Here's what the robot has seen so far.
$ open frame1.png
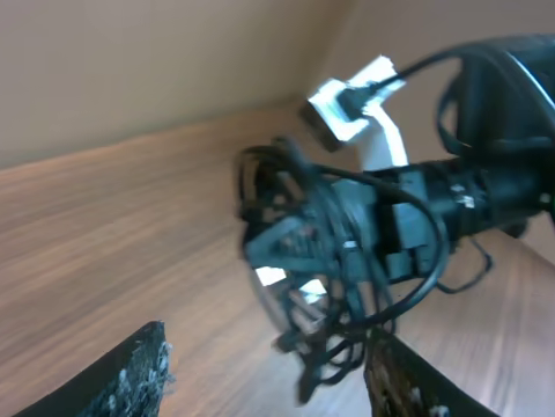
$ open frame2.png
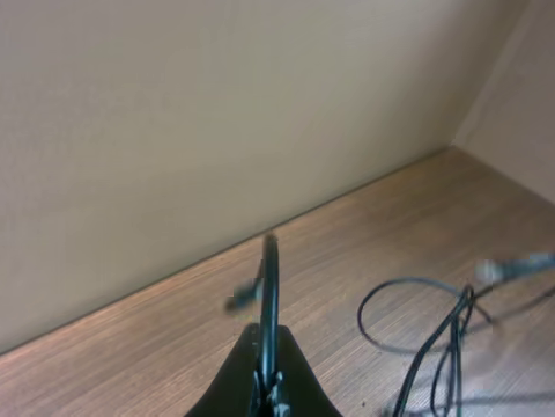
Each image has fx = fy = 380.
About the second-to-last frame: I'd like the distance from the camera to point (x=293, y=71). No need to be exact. 0.87m
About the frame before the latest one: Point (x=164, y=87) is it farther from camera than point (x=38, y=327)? yes
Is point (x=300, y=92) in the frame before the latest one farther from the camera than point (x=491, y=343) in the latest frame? yes
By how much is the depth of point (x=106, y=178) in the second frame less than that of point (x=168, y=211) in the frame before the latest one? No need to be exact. 0.10m
